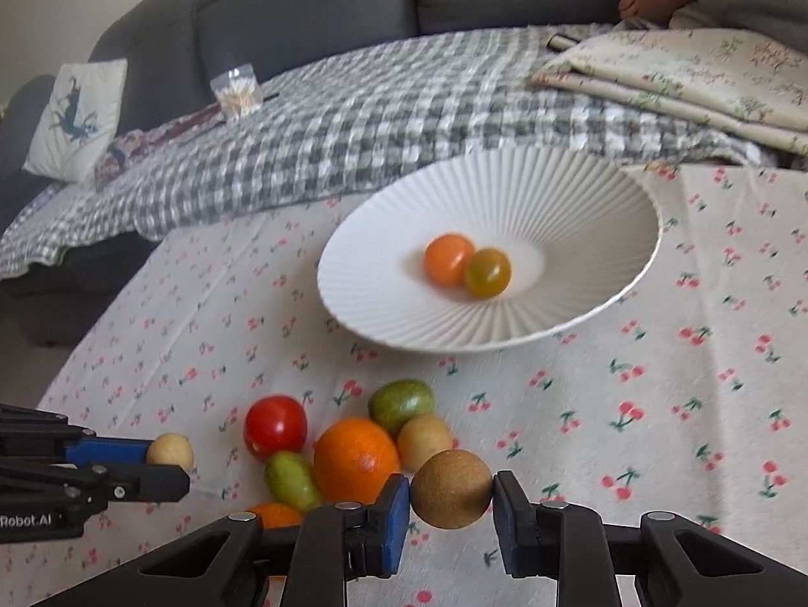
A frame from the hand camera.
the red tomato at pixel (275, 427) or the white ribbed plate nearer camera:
red tomato
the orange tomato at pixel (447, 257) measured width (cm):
3
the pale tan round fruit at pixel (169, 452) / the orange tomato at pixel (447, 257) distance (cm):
20
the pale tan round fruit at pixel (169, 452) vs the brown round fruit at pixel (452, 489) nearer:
brown round fruit
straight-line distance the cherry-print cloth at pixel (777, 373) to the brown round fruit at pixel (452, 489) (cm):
19
